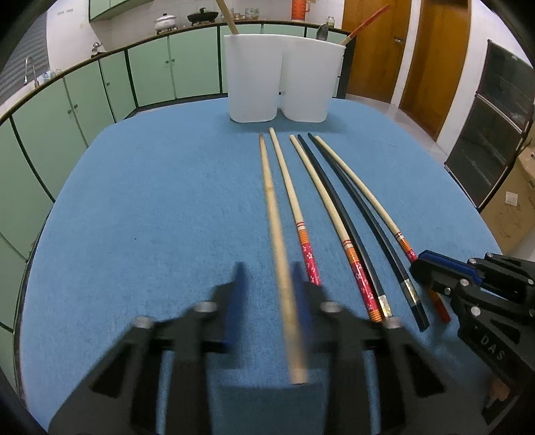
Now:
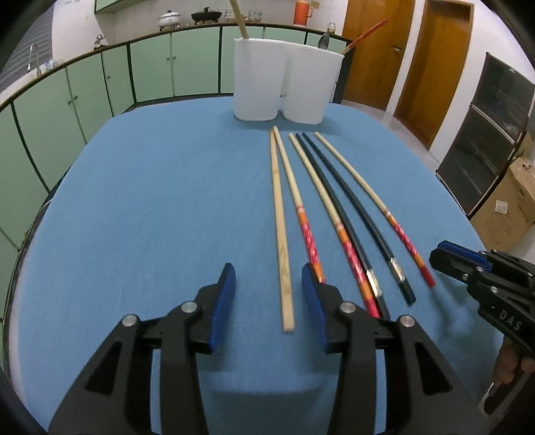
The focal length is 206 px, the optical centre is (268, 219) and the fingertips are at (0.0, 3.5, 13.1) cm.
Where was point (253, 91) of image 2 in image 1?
[248, 90]
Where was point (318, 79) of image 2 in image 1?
[318, 73]
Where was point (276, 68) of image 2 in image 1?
[272, 63]
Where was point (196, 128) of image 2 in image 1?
[191, 135]
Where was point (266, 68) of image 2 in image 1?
[261, 64]
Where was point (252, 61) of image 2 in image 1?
[244, 57]
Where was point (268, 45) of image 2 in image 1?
[261, 39]
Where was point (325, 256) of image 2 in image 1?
[328, 265]
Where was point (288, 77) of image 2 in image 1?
[286, 72]
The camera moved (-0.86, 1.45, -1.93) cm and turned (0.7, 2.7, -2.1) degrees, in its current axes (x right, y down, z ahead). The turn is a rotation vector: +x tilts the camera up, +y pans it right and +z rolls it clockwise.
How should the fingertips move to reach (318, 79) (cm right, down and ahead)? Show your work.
Same point in image 1: (318, 73)
Lens distortion: too large to triangulate
Depth ≈ 23.0 cm
Right of the camera ≈ 6.9 cm
Down from the camera ≈ -19.4 cm
Offset = (right, down, depth) - fingertips = (6.9, -19.4, 23.0) - (0.0, 3.5, 13.1) = (6.9, -22.9, 9.9) cm
If I closed now, would that point be between the fingertips? no
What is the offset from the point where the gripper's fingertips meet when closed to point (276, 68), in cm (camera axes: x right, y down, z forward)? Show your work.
Same point in image 1: (272, 63)
Lens distortion: too large to triangulate
Depth ≈ 21.4 cm
Right of the camera ≈ 1.0 cm
Down from the camera ≈ -19.5 cm
Offset = (right, down, depth) - fingertips = (1.0, -19.5, 21.4) - (0.0, 3.5, 13.1) = (1.0, -23.0, 8.3) cm
If I closed now, would that point be between the fingertips? no
